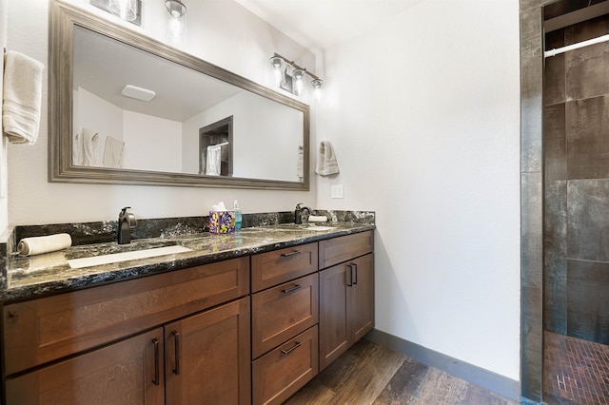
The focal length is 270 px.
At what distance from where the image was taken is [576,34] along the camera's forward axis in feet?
6.73

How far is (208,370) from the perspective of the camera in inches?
39.0

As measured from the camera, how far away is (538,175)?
1.41 m

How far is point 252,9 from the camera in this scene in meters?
1.89

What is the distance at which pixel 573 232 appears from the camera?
2.07 meters

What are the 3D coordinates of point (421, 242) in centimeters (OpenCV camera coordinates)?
(81, 28, 183)

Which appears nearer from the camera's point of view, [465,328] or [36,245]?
[36,245]

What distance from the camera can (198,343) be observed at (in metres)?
0.96

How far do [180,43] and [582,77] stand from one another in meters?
2.88

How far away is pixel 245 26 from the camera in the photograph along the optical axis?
187 centimetres

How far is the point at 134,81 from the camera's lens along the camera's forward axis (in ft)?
4.50

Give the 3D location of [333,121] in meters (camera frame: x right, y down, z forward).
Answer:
(0.25, -0.71, 2.31)

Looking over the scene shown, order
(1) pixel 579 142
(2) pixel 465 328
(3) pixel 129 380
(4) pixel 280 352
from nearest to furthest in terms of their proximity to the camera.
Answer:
1. (3) pixel 129 380
2. (4) pixel 280 352
3. (2) pixel 465 328
4. (1) pixel 579 142

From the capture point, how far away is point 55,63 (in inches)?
44.5

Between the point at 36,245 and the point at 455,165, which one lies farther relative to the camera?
the point at 455,165

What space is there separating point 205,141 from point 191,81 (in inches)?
14.1

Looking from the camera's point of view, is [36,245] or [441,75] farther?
[441,75]

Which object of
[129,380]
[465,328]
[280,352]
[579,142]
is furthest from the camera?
[579,142]

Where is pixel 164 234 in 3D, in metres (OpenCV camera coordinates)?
(-0.76, 0.17, 1.45)

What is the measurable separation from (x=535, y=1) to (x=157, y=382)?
2459 mm

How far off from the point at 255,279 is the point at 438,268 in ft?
4.15

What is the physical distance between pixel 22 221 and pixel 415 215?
2062 mm

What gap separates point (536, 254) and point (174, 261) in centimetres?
176
